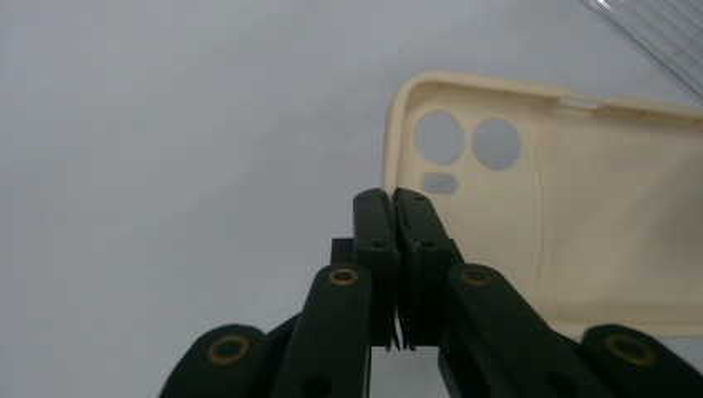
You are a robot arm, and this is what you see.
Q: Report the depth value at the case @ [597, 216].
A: From where the picture was taken, the case @ [597, 216] is about 0.118 metres away.
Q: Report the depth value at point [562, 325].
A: From where the picture was taken, point [562, 325] is about 0.104 metres away.
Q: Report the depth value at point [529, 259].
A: From where the picture was taken, point [529, 259] is about 0.109 metres away.
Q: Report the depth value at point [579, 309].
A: From where the picture was taken, point [579, 309] is about 0.109 metres away.
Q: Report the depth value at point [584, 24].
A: From where the picture was taken, point [584, 24] is about 0.224 metres away.
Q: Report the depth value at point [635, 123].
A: From where the picture was taken, point [635, 123] is about 0.126 metres away.
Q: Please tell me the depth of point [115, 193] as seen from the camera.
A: From where the picture was taken, point [115, 193] is about 0.201 metres away.
